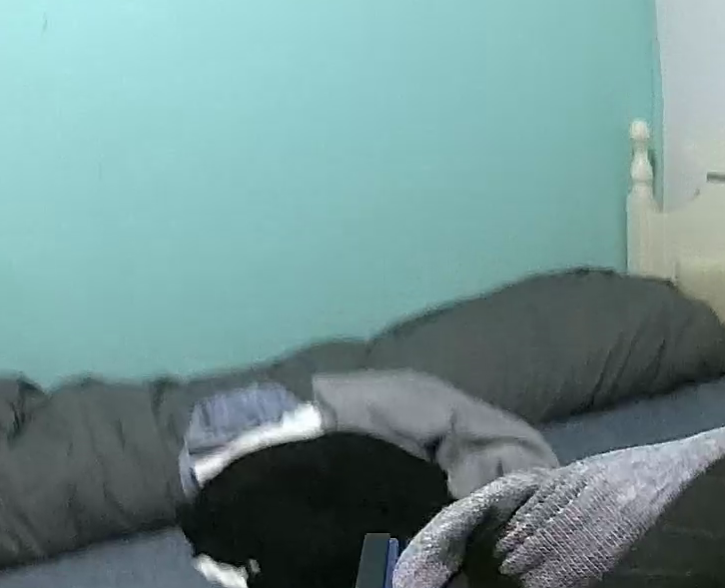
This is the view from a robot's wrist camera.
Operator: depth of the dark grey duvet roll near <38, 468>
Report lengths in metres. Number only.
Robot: 0.884
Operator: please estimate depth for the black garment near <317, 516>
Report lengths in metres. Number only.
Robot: 0.808
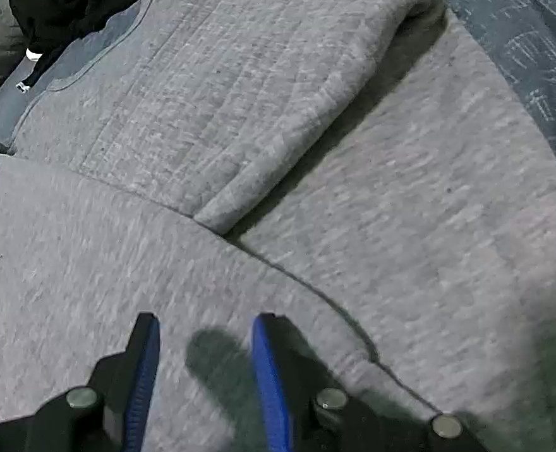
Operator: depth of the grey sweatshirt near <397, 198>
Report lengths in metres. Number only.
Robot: 0.123
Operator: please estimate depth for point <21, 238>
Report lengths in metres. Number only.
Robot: 0.234
